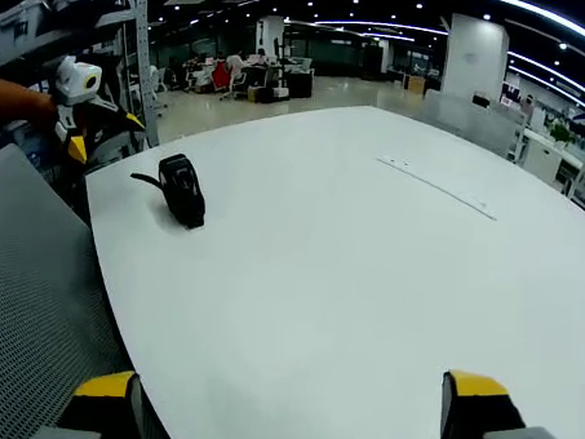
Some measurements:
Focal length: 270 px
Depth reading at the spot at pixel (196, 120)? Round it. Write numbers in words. Three hundred seventy centimetres.
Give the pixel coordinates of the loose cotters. Not found.
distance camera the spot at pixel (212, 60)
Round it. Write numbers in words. Four hundred eighty-eight centimetres.
